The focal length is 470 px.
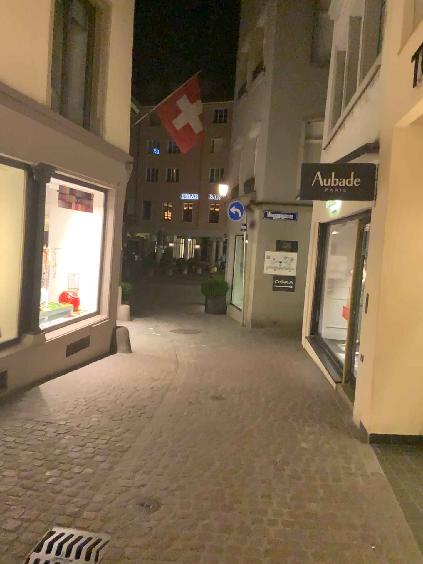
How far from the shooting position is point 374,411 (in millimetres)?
4344

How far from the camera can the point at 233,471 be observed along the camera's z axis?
11.6 ft

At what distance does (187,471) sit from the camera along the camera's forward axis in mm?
3502

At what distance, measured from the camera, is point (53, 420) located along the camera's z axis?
169 inches

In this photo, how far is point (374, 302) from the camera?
14.1 feet

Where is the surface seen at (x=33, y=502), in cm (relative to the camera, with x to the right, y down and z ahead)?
(-111, 142, 294)

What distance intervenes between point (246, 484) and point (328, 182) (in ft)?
9.76

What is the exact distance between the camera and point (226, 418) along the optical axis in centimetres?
473

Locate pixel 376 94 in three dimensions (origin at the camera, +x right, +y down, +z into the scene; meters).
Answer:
(1.49, -1.63, 4.21)

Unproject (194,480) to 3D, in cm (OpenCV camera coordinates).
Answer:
(-12, 147, 337)

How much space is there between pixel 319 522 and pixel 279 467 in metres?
0.77

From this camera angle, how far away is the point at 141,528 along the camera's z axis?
108 inches

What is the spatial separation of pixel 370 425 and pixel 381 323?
958 millimetres

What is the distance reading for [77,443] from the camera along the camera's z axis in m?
3.88

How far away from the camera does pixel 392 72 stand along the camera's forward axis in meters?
3.93

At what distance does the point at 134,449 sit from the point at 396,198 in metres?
3.10

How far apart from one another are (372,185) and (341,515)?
2986 millimetres
